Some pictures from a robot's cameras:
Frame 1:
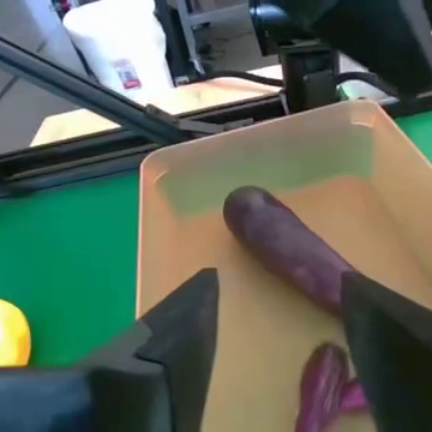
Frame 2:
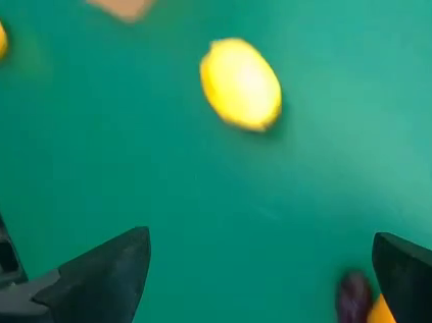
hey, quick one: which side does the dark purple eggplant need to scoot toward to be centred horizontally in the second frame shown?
Left.
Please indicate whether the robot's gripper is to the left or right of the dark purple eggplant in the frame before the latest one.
Left.
